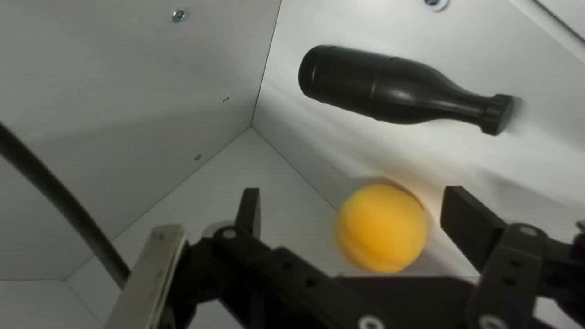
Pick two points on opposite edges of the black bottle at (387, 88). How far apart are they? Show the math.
Actual size ≈ 12.0 cm
Endpoints: (299, 69), (512, 115)
Size in pixels = sqrt((512 - 299)^2 + (115 - 69)^2) = 218 px
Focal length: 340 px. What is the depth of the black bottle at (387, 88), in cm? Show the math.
Distance from the camera = focal length * actual size / size in pixels = 340 * 12.0 / 218 = 18.7 cm
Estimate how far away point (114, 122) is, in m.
0.181
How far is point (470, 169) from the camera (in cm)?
19.7
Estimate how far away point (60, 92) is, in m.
0.138
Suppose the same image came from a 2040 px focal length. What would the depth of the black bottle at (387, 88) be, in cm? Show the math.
Distance from the camera = focal length * actual size / size in pixels = 2040 * 12.0 / 218 = 112.3 cm
